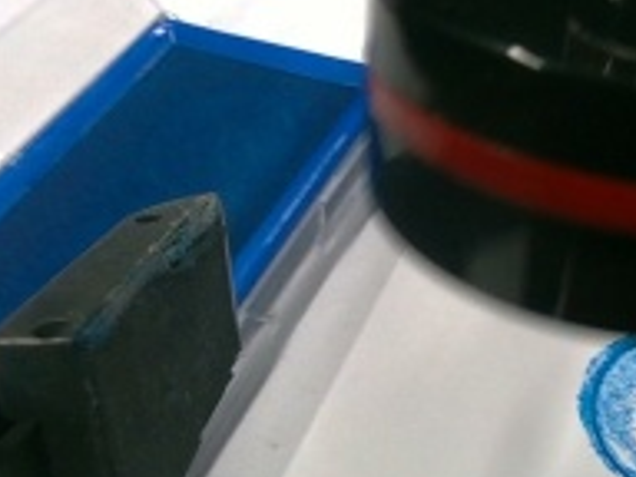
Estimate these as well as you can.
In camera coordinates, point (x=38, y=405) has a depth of 75 mm.
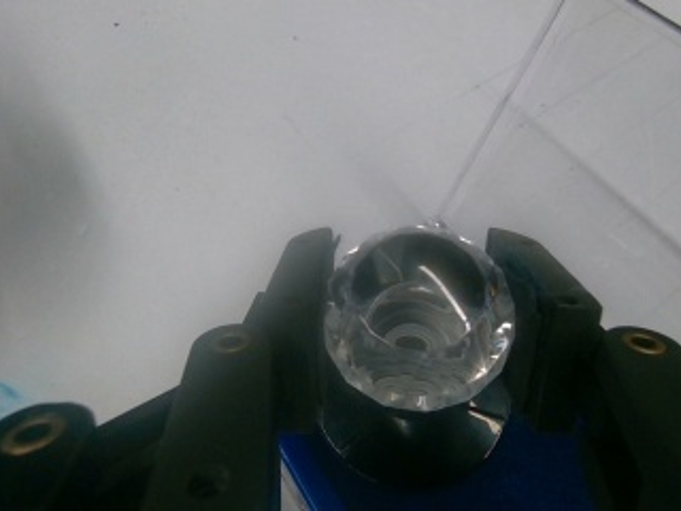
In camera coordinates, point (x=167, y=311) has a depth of 168 mm.
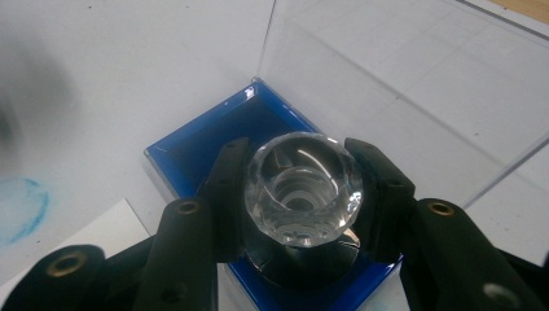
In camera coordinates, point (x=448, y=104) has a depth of 190 mm.
